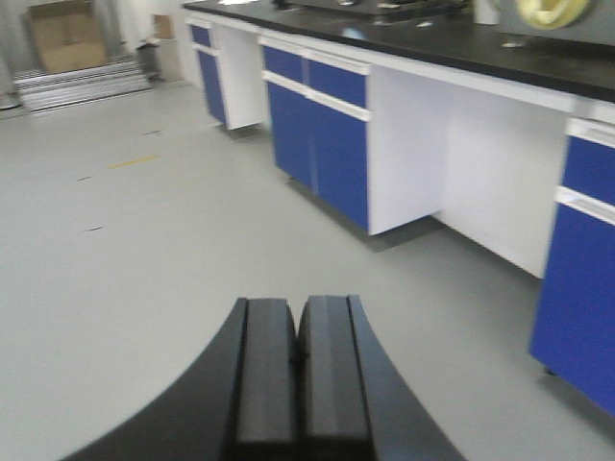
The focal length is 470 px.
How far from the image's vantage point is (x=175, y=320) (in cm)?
149.0

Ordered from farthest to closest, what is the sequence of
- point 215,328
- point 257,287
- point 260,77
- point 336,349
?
point 260,77, point 257,287, point 215,328, point 336,349

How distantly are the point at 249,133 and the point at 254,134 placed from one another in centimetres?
3.2

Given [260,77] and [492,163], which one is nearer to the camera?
[492,163]

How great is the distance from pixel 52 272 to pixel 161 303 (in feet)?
1.66

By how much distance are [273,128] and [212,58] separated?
2.490 ft

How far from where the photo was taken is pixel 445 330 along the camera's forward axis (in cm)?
138.3

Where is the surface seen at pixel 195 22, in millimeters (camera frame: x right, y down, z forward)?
(-575, -1065, 2716)

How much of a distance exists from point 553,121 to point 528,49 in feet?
1.08

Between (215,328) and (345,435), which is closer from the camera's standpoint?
(345,435)

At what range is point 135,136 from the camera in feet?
10.06

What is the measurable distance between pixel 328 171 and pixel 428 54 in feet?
2.50

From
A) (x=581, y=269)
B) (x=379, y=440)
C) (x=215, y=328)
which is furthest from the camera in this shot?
(x=215, y=328)

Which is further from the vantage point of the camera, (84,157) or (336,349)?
(84,157)

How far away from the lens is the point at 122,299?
63.04 inches

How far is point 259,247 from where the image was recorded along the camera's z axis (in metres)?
1.83

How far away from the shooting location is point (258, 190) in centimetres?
226.1

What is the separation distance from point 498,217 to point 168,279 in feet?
3.78

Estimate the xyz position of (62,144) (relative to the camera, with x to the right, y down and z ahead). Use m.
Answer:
(-1.479, -0.410, 3.025)

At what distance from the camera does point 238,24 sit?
2114mm

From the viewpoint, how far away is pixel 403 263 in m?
1.68

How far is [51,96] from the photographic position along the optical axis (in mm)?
3762

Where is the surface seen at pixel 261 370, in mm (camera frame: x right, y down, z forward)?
(-7, 31, 92)
